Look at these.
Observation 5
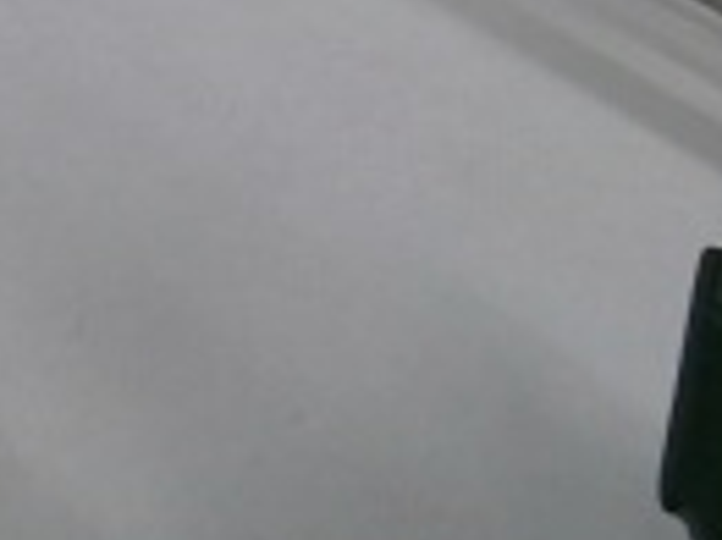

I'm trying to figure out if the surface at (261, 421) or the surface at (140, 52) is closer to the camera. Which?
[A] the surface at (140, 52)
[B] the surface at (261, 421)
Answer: B
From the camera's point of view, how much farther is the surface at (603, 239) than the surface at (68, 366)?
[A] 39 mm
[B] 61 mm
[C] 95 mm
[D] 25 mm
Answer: D
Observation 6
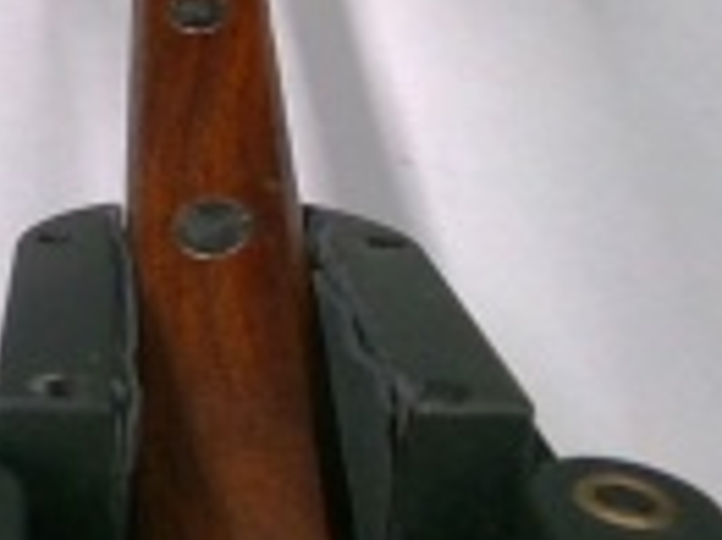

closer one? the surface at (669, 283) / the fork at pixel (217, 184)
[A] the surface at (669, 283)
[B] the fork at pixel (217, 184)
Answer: B
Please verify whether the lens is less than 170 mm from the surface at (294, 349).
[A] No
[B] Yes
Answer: B
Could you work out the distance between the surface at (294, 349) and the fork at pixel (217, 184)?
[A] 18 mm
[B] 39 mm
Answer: A
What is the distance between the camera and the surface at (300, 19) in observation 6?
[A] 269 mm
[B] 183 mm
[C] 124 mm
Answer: B
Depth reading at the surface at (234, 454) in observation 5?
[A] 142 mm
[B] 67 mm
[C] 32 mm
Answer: A
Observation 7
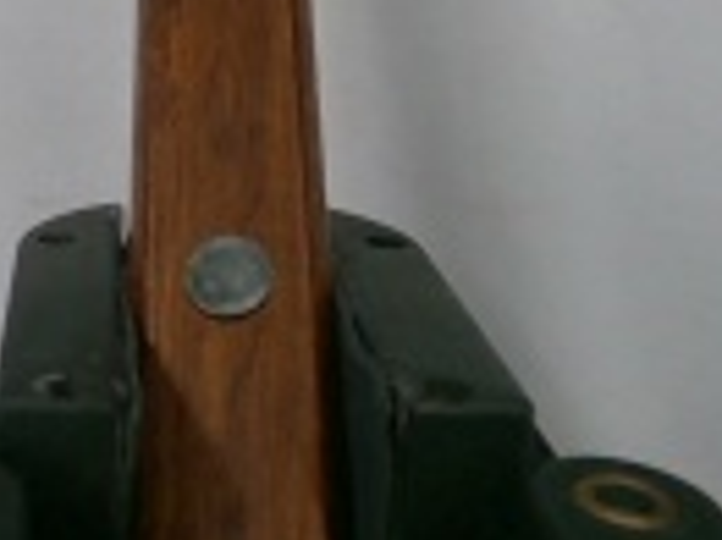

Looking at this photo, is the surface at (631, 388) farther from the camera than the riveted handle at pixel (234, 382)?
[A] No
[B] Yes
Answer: B
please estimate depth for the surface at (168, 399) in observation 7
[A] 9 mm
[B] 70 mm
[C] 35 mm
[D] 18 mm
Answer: B
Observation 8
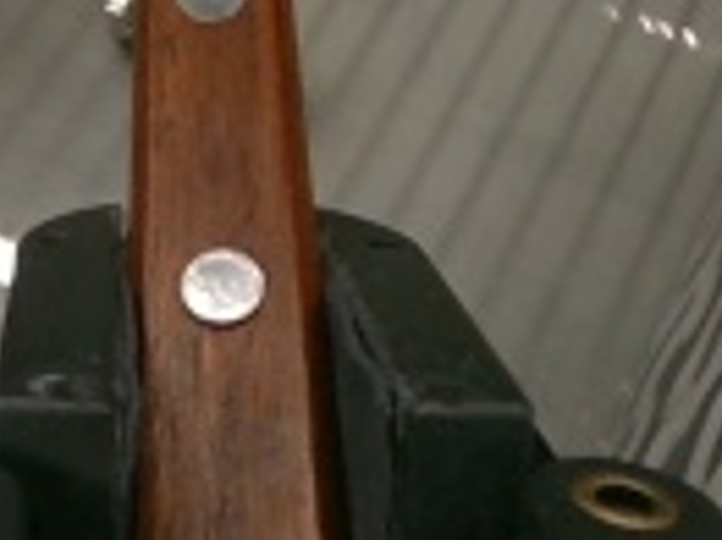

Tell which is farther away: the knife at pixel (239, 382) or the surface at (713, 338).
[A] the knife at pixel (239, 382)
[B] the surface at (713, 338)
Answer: B
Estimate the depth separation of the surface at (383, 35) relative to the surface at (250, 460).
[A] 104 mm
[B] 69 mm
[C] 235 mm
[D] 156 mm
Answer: D
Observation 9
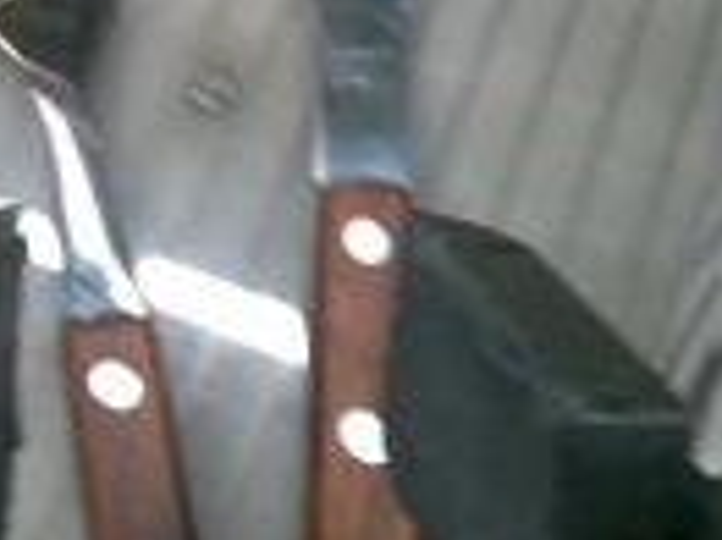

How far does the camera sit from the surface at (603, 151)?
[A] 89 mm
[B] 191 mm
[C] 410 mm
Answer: B
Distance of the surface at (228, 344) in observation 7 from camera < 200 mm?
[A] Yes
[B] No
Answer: A
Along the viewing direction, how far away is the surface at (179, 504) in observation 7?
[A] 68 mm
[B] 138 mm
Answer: A
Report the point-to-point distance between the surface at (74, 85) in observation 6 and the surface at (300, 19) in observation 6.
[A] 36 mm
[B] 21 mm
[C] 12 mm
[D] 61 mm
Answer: A
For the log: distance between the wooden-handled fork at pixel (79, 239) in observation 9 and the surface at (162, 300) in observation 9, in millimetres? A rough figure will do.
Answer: 15 mm
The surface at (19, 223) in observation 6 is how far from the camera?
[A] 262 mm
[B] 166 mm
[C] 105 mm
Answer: B
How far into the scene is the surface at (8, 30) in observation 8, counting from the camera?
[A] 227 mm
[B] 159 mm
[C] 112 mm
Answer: A
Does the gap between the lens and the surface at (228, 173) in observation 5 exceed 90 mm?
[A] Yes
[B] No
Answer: A
